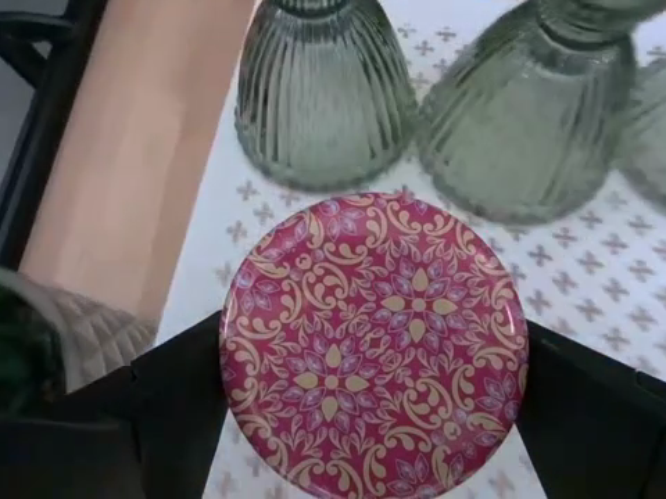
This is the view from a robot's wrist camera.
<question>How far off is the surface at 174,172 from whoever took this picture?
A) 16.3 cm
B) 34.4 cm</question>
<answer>B</answer>
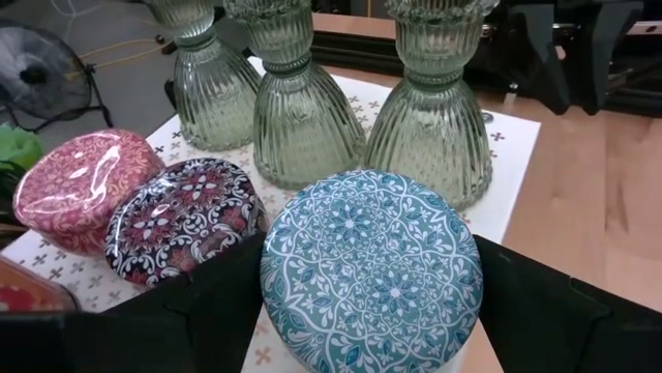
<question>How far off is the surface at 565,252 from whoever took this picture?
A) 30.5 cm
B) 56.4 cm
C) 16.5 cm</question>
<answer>A</answer>
